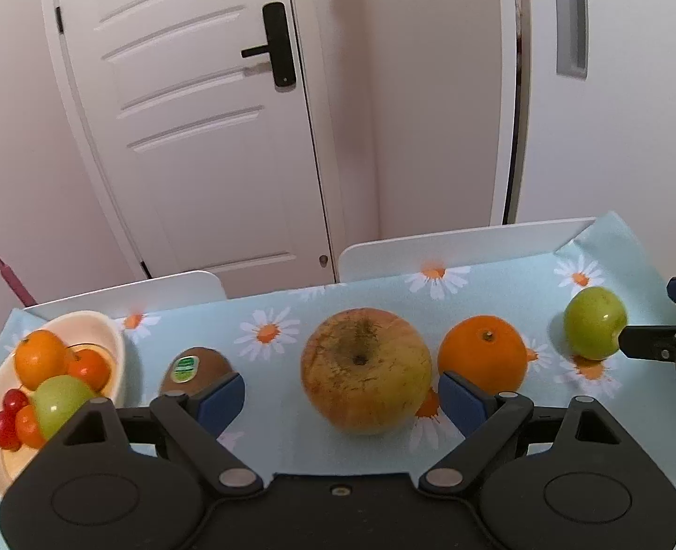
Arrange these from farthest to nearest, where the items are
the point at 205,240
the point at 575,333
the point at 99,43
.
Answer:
the point at 205,240 > the point at 99,43 > the point at 575,333

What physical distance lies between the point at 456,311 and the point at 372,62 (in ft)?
2.74

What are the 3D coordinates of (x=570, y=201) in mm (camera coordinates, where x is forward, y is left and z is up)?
(359, -286, 96)

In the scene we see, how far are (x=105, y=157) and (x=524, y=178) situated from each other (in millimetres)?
1247

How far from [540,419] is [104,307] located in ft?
1.19

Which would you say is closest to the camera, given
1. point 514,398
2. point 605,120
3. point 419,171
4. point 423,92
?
point 514,398

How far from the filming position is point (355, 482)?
0.191 ft

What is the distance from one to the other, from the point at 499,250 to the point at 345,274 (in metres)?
0.14

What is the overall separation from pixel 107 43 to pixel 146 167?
0.48 m

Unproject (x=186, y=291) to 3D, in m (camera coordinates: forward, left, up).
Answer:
(0.297, 0.137, -0.014)

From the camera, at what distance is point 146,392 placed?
0.774 feet

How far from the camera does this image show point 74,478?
4.7cm

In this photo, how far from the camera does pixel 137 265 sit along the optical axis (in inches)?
49.64

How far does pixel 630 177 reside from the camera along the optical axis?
339mm

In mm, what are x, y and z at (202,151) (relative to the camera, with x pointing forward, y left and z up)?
(1042, 442, 410)

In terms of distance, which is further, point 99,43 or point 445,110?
point 99,43

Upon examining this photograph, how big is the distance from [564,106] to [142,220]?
51.36 inches

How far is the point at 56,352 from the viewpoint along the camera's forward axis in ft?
0.75

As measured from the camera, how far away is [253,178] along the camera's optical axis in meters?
1.12

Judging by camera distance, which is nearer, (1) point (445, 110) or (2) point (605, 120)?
(2) point (605, 120)

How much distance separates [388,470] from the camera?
17.8 cm

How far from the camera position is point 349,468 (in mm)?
181

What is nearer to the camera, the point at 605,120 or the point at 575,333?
the point at 575,333
